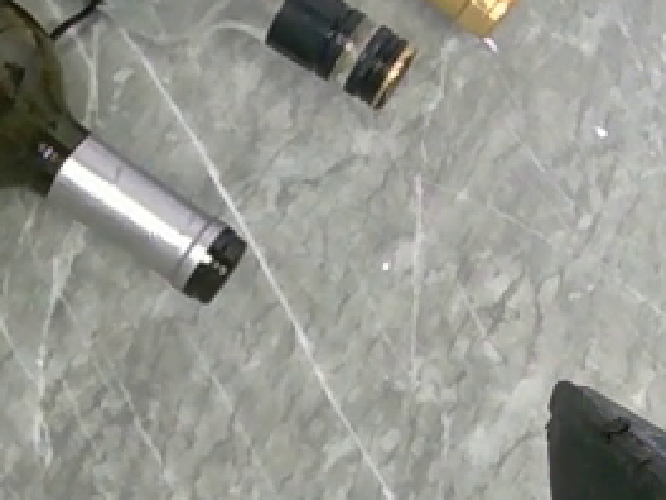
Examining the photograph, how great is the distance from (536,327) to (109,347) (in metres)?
0.184

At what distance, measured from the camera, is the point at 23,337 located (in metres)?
0.406

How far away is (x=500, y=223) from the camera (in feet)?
1.601

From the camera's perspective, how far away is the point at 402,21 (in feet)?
1.670

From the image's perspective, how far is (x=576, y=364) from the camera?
475 mm

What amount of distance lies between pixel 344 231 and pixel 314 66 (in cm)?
7.7

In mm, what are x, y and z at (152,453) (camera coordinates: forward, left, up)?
(406, 68, -77)

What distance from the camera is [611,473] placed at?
123 mm

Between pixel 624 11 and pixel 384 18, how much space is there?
130 millimetres

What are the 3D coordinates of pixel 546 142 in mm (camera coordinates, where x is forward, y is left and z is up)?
(511, -98, 49)

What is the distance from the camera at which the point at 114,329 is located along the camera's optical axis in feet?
1.372

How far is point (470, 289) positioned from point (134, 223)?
16.3cm

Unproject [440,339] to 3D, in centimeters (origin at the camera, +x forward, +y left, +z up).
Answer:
(45.9, -4.4, -3.8)

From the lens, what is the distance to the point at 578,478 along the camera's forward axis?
0.136m

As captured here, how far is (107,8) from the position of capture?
433 mm

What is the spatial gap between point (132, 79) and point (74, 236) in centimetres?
7.5

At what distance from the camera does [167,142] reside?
452 mm
